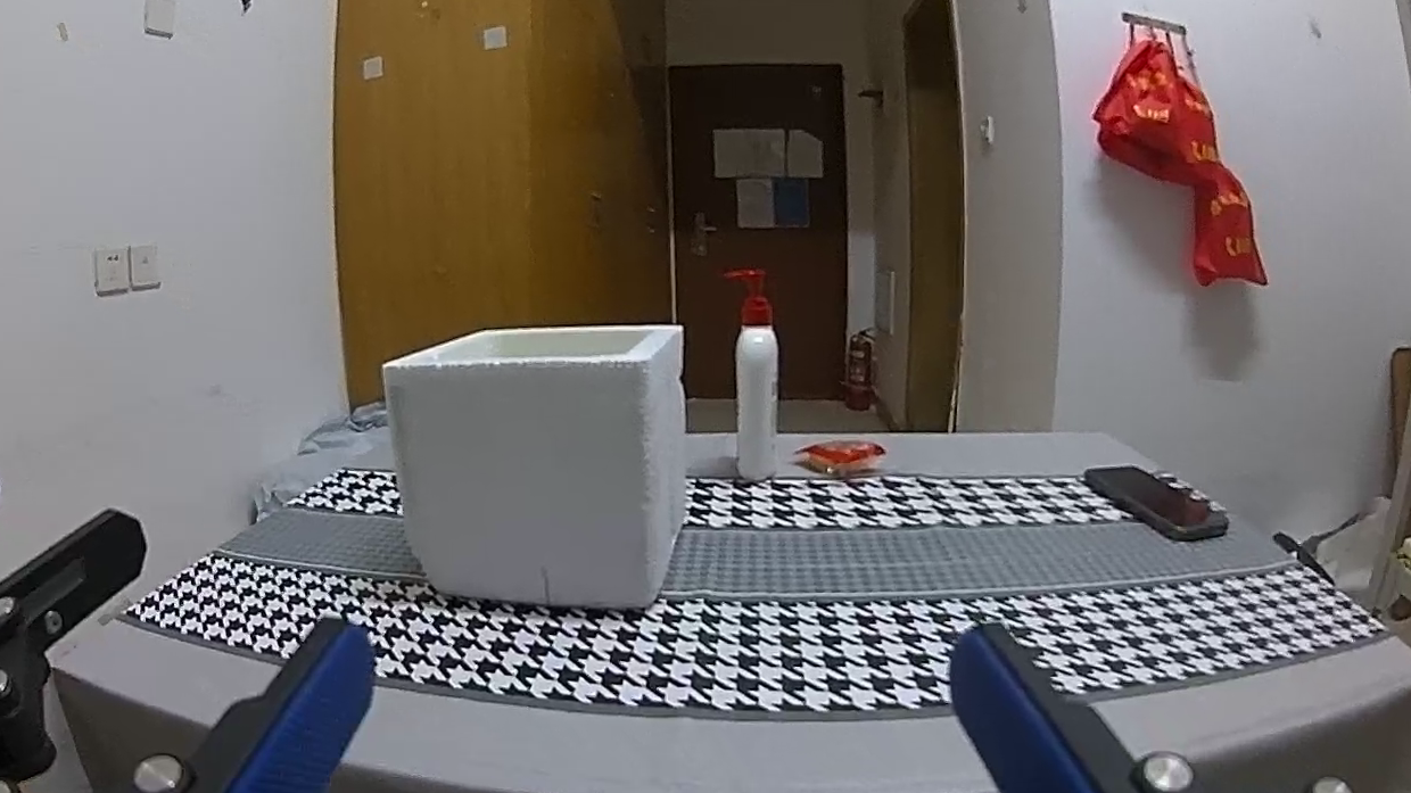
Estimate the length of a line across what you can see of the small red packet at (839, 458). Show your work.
Physical size ≈ 8.6 cm
Edge pixels: (798, 458), (881, 458)
Size in the image = 881 − 798 = 83 px
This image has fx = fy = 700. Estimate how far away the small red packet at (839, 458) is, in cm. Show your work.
Depth = focal length × physical size ÷ size in the image = 700 × 8.6 ÷ 83 = 72.5 cm
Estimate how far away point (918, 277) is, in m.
2.91
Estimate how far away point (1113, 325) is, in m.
1.40
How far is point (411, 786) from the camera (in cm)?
28.1
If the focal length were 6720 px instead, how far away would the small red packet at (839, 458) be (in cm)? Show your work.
Depth = focal length × physical size ÷ size in the image = 6720 × 8.6 ÷ 83 = 696.3 cm
